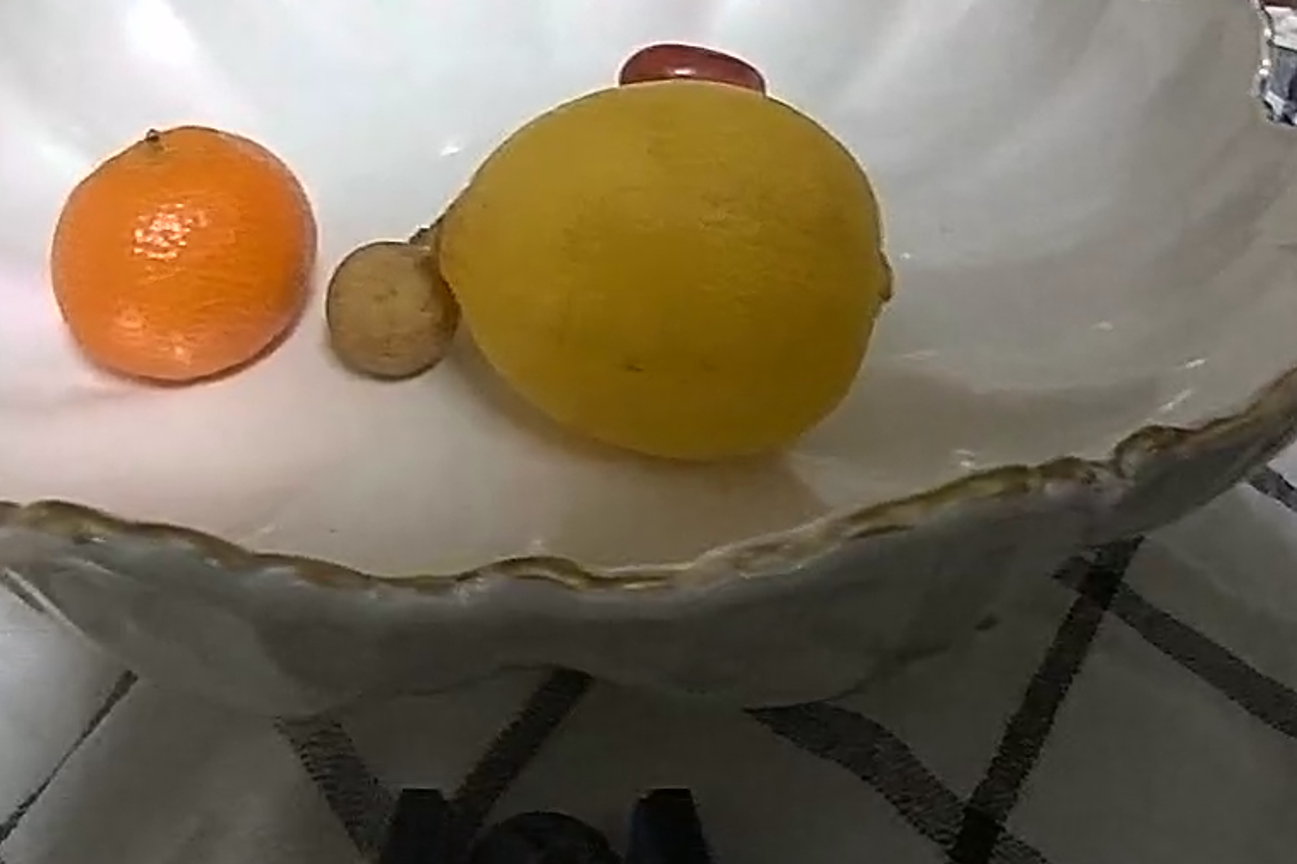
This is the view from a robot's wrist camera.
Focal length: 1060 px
Input: Which sits closer to the frame's left border: the lemon or the tangerine at (184, 254)?
Output: the tangerine
Input: Looking at a transparency of this image from the side where it reads correctly, is the tangerine at (184, 254) to the left or right?
Output: left
Input: For a vector drawn from the lemon to the small tan fruit at (386, 309) in image coordinates, does its horizontal component point right or left?
Output: left
